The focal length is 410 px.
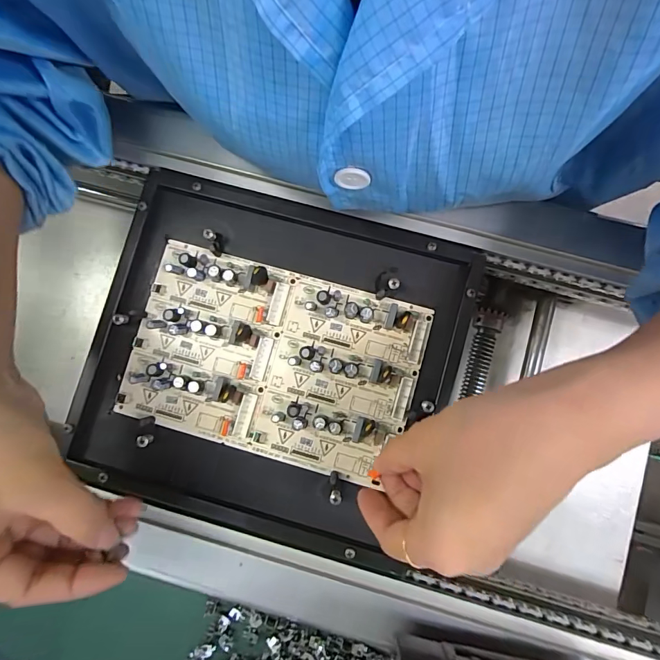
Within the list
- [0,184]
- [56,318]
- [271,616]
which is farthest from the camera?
[56,318]

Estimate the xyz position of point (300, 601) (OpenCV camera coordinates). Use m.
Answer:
(-0.021, 0.189, 0.281)

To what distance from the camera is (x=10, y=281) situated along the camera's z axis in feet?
0.819

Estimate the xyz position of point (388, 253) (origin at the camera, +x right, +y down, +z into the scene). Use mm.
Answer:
(45, -58, 308)

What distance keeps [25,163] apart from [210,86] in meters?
0.138

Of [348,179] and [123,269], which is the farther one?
[123,269]

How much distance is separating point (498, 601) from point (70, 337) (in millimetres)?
446

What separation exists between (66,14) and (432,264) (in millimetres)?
261

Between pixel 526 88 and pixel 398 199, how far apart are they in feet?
0.279

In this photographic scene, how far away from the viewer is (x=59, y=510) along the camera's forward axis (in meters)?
0.202

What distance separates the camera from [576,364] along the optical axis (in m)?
0.175

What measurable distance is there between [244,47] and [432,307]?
200mm

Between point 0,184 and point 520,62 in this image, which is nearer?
point 520,62

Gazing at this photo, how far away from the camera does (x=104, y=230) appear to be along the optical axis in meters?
0.442

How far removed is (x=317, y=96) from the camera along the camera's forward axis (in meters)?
0.189

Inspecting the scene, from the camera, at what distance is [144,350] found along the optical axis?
1.003ft

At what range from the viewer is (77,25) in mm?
225

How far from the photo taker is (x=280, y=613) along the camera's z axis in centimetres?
27.8

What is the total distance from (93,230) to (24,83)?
0.218 m

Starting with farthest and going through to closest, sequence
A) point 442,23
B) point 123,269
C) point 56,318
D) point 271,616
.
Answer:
point 56,318
point 123,269
point 271,616
point 442,23

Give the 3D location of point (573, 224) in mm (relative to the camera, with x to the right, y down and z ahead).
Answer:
(209, -90, 346)

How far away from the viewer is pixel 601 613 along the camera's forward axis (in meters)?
0.304
